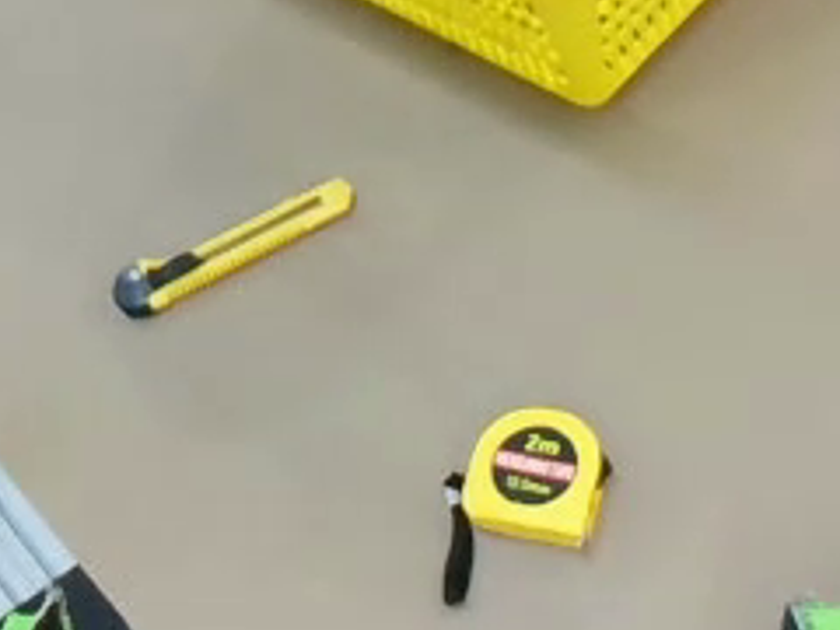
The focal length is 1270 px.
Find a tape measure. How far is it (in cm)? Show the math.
Pixel: (533, 481)
Edges: (452, 524), (600, 453)
Apparent span = √((600 − 452)² + (524 − 453)²) = 164 px
True span ≈ 7.4 cm
Distance = focal length × true span / apparent span = 1270 × 7.4 / 164 = 57.3 cm
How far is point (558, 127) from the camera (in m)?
0.685
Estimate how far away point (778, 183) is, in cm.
62.2
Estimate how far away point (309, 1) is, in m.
0.811
